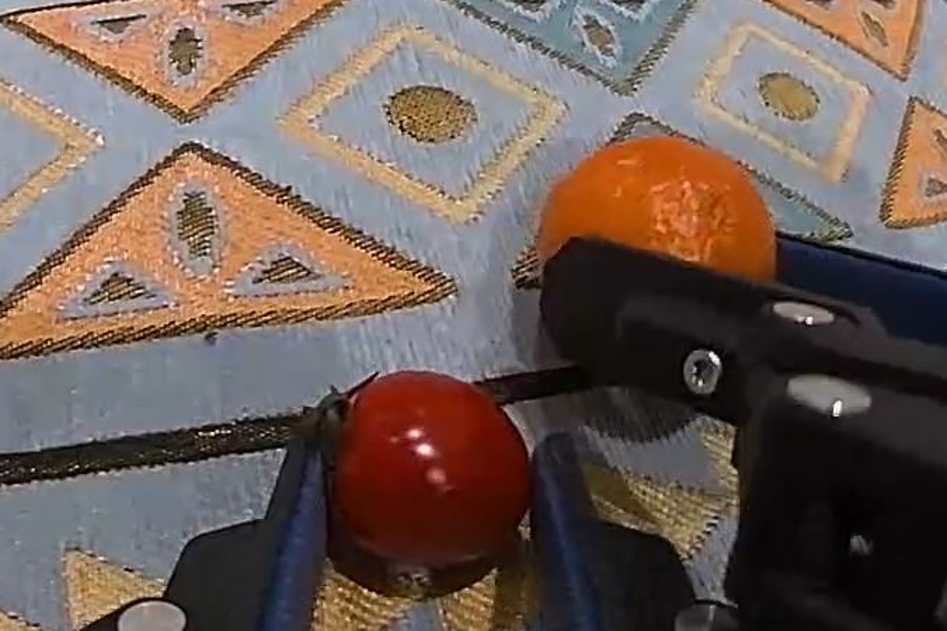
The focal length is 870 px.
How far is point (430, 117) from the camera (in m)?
0.18
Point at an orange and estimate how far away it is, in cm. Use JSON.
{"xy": [676, 197], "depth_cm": 13.2}
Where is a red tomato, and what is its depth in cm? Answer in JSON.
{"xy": [427, 476], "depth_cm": 11.1}
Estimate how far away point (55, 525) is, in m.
0.12
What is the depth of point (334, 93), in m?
0.18
